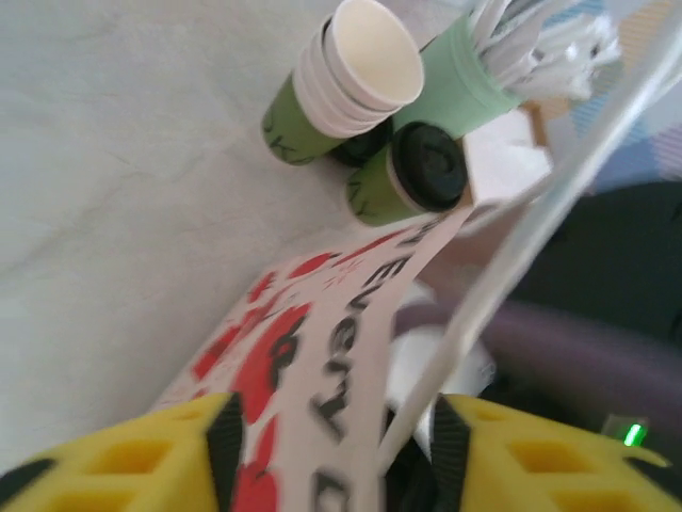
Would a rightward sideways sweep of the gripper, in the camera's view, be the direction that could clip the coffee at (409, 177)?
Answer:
yes
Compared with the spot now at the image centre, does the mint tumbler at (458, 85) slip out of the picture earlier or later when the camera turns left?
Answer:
earlier
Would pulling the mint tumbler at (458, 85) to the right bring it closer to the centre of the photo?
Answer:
no
